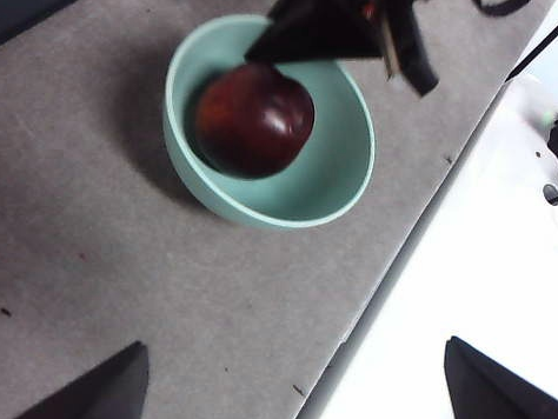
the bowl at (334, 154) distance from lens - 32.5 centimetres
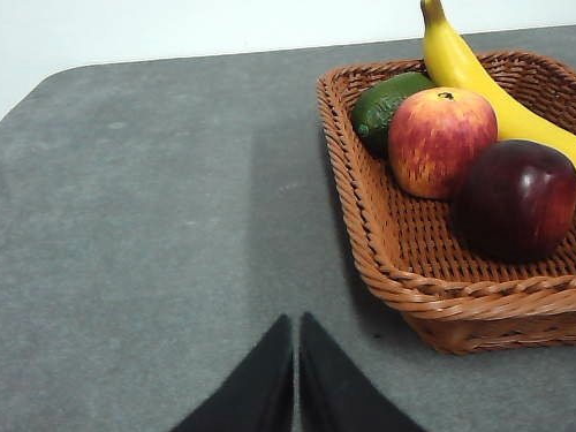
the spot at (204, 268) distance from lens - 32.8 centimetres
